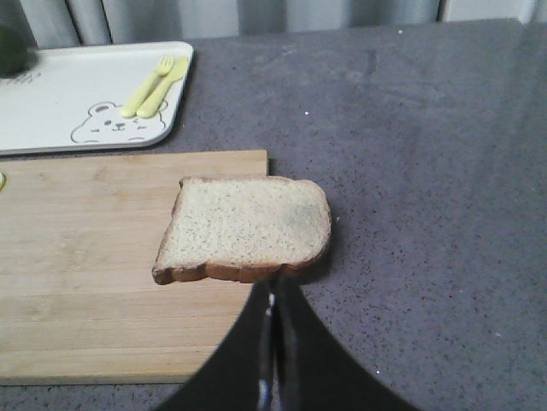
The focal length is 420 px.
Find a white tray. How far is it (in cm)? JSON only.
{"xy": [61, 106], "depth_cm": 56.6}
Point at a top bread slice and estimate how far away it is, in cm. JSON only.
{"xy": [245, 229], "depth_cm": 34.7}
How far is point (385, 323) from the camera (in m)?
0.31
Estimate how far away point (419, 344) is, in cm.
29.9
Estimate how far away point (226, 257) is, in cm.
32.7
